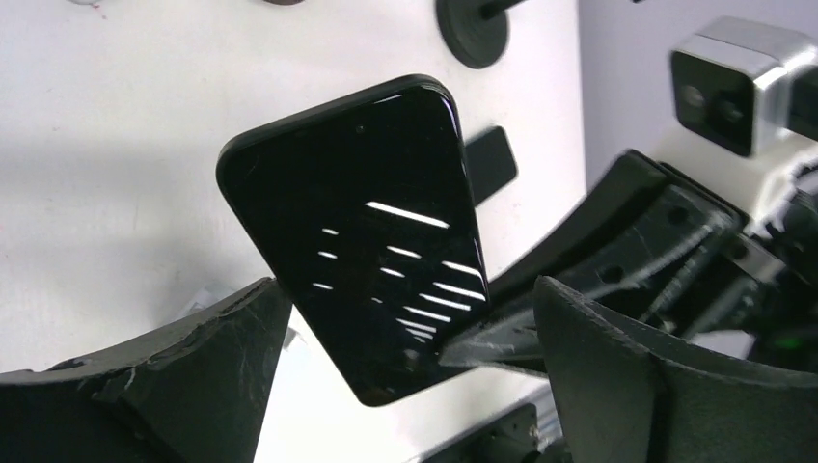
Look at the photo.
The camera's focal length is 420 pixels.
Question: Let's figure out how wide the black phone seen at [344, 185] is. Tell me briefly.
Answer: The real width of the black phone seen at [344, 185] is roughly 7 centimetres.

